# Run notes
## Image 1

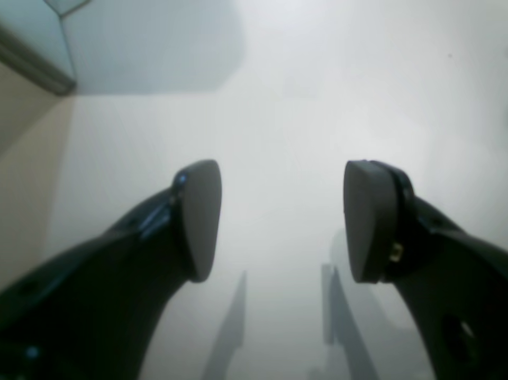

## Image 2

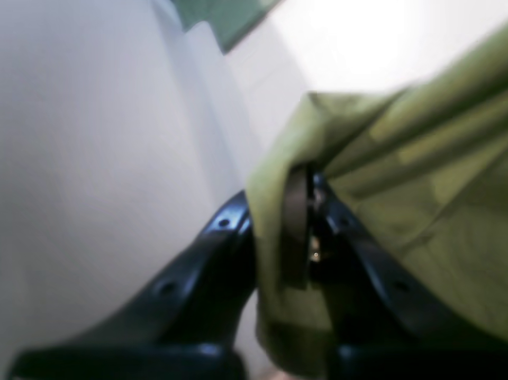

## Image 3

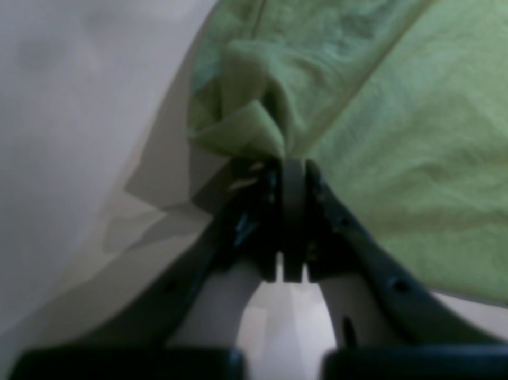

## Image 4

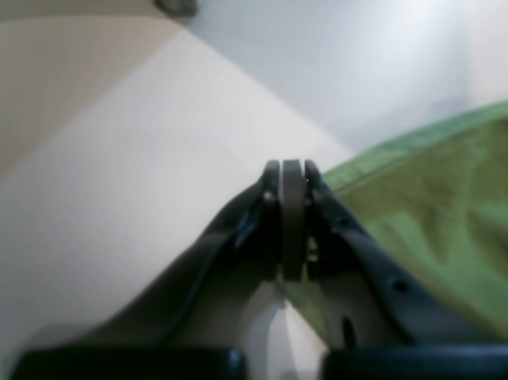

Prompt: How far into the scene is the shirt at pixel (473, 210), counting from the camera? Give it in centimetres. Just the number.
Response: 12.6

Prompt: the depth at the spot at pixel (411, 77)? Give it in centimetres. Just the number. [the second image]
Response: 37.4

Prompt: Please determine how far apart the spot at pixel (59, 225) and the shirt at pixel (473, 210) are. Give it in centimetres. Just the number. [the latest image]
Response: 18.9

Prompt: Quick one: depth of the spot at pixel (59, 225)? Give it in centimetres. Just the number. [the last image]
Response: 13.4

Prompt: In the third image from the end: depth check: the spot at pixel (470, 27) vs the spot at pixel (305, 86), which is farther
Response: spot at pixel (305, 86)

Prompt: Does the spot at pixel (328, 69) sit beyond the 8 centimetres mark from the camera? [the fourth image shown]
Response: Yes.

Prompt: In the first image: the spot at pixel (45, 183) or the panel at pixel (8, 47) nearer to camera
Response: panel at pixel (8, 47)

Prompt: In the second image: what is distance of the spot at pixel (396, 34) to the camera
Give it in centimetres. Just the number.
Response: 40.5

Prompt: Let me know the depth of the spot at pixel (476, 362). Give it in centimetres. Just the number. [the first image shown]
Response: 5.6

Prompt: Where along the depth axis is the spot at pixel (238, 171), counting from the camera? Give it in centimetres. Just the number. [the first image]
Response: 23.3

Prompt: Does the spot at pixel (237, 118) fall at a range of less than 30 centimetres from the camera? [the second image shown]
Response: No.

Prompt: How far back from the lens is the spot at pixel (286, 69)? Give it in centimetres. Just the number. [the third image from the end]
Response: 51.2

